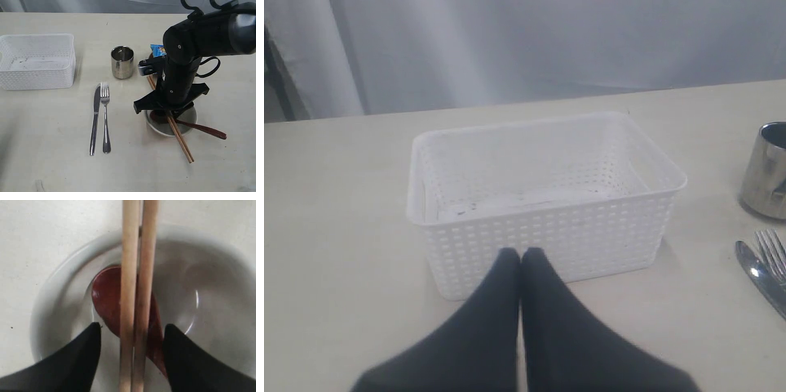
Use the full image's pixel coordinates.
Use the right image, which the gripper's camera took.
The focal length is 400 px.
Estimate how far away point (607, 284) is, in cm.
34.6
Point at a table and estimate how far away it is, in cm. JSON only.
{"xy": [338, 246], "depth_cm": 40.7}
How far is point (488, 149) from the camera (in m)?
0.417
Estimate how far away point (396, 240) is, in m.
0.408
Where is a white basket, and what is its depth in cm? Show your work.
Location: (541, 236)
Edge pixels: (409, 219), (681, 189)
Size in the image = sqrt((681 - 409)**2 + (219 - 189)**2) = 274 px
Actual size ~ 20.0 cm
Depth = focal length * actual size / size in the image = 400 * 20.0 / 274 = 29.2 cm
